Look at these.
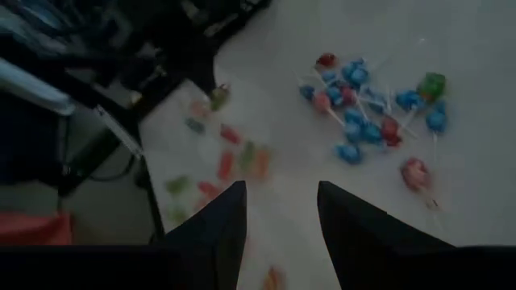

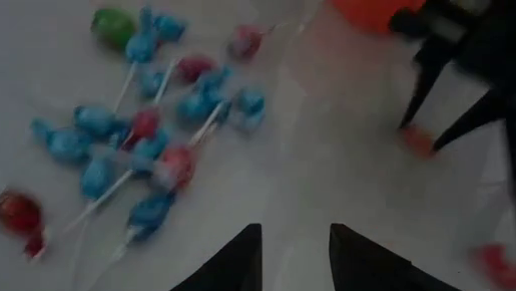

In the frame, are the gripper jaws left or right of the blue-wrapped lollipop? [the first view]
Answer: left
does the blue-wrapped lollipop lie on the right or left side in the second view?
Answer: left
